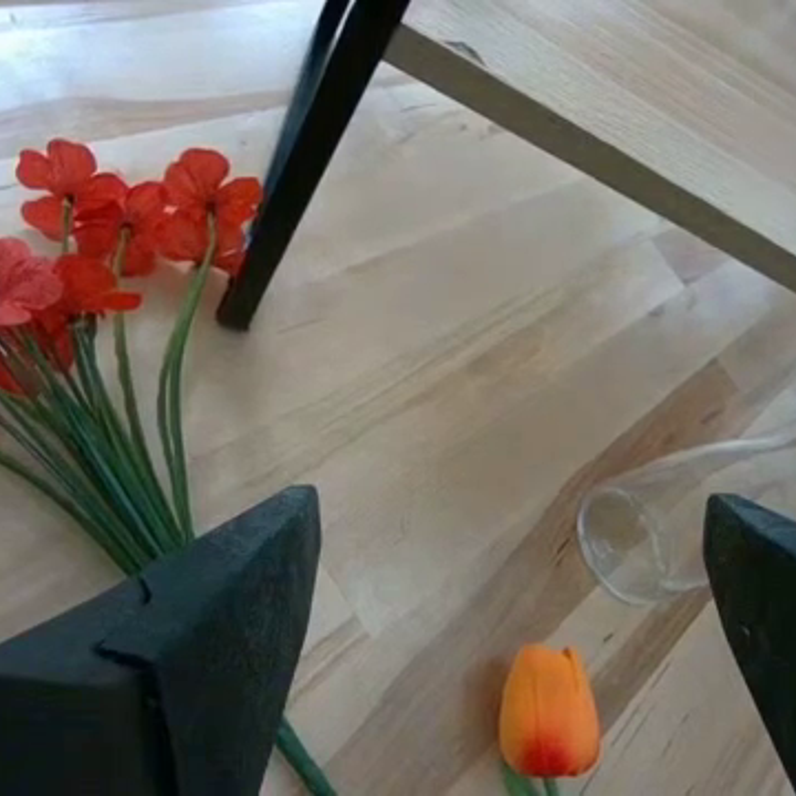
The lateral shift required before the jaws line up with the orange flower at (58,173) is 15.3cm left.
Moving straight along its axis, the tool tip reaches the level of the orange tulip at (549,728) after 9.7cm.
The left/right displacement of the orange tulip at (549,728) relative to the tool tip is 2.1cm right.
The approach-axis offset between the TCP and the orange flower at (58,173) is 16.8cm.
Aligning the fingers with the orange flower at (58,173), as seen in the wrist camera, takes a vertical move of 4.6cm up.
